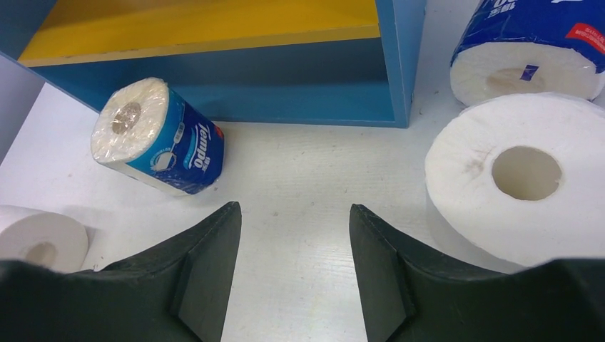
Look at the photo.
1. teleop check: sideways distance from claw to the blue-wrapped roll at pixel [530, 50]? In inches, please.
right 6.6
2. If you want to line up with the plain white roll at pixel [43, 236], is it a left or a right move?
left
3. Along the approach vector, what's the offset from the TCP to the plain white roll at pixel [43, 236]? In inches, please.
3.9
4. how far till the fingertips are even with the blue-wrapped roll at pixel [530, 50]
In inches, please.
4.8
